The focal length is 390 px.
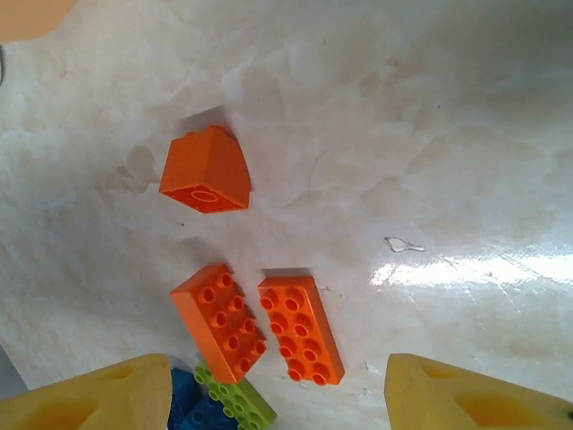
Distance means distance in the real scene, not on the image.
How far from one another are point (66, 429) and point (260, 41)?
0.15 m

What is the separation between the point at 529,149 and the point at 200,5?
143 mm

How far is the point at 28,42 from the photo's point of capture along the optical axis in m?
0.24

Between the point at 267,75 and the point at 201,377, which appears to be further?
the point at 201,377

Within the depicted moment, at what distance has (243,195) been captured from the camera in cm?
19.1

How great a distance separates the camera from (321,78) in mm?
157

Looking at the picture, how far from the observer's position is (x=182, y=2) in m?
0.17

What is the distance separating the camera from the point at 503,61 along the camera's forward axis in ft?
0.41

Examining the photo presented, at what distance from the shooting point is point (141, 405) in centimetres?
7.3

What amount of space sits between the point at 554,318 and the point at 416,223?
61mm

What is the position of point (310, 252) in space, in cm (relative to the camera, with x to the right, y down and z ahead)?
(1.2, 1.9, 19.6)

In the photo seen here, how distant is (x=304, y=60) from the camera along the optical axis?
0.517ft

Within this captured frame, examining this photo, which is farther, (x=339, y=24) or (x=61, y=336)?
(x=61, y=336)

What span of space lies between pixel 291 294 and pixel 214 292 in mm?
46

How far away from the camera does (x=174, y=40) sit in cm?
18.6

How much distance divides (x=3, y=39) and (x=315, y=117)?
16.1cm

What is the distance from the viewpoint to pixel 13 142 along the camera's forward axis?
12.08 inches

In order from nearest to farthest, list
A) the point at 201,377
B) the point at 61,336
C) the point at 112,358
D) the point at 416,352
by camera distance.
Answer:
the point at 416,352 < the point at 201,377 < the point at 112,358 < the point at 61,336

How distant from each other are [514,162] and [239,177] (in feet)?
0.38

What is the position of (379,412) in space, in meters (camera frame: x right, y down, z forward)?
(0.052, 0.111, 0.217)

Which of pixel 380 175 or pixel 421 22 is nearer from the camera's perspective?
pixel 421 22

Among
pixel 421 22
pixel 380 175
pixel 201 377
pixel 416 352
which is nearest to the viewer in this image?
pixel 421 22

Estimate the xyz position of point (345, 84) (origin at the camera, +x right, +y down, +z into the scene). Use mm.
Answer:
(23, -51, 153)
